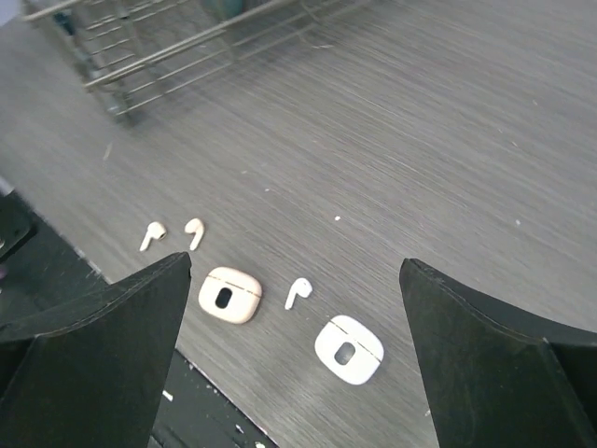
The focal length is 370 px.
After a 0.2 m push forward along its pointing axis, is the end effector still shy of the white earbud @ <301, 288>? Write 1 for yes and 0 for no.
0
